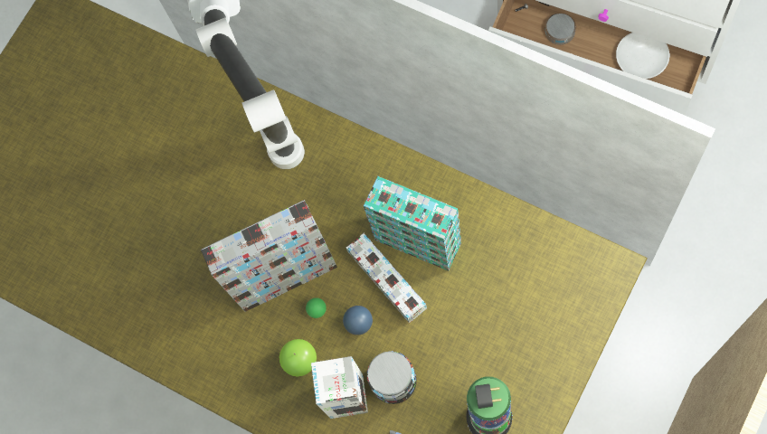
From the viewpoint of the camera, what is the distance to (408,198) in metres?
2.121

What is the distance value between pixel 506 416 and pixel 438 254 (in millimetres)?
357

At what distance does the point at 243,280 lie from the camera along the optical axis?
7.045 ft

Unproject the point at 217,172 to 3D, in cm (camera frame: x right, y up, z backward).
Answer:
(-34.0, 9.2, -241.3)

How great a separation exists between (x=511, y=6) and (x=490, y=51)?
101.9 cm

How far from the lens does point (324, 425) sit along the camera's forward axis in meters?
2.237

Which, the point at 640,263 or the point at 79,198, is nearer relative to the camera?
the point at 640,263

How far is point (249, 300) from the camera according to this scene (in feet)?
7.432

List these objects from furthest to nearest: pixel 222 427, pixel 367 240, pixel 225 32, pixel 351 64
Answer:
pixel 222 427 > pixel 351 64 > pixel 367 240 > pixel 225 32

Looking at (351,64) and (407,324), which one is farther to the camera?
(351,64)

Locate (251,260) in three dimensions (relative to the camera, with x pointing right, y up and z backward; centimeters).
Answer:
(-23.2, -7.7, -207.2)

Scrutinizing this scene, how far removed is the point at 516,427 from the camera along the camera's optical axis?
2.203m

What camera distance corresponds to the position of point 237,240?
206.0 centimetres

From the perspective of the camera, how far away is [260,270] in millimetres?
2139

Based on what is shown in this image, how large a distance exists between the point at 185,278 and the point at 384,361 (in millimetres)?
460

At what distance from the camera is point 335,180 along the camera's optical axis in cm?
238.4

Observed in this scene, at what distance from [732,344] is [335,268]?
82.6cm
